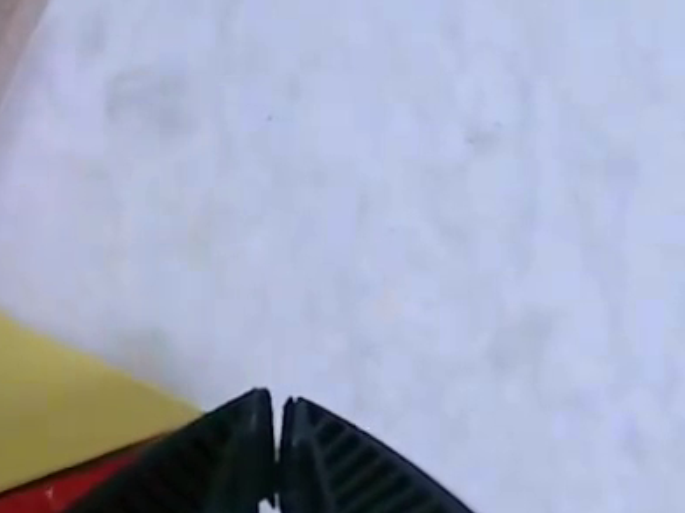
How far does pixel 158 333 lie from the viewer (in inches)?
6.17

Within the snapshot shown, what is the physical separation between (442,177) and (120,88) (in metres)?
0.07

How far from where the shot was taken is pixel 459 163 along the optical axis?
6.65 inches

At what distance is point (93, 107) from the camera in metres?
0.17

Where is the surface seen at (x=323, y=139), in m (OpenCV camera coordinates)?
(-0.004, -0.025, 0.168)

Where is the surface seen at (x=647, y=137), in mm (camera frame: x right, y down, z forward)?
(65, -25, 173)

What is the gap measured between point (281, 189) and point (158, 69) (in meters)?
0.04

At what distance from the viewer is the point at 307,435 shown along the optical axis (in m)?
0.12

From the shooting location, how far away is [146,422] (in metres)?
0.15

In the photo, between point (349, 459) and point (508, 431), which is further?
point (508, 431)

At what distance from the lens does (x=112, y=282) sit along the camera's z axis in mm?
159

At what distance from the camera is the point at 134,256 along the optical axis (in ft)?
0.53

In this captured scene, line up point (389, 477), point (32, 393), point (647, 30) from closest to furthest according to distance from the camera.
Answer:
1. point (389, 477)
2. point (32, 393)
3. point (647, 30)

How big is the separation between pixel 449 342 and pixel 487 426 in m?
0.02

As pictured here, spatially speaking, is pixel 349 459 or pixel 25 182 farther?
pixel 25 182

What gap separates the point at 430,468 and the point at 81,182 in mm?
92

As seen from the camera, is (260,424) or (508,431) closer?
(260,424)

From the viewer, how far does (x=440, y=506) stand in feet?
0.33

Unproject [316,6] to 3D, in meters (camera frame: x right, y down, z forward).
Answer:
(-0.006, -0.054, 0.175)

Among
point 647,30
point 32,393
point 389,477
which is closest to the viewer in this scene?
point 389,477

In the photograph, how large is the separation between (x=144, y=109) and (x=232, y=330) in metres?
0.05

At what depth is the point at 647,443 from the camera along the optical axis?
158 mm
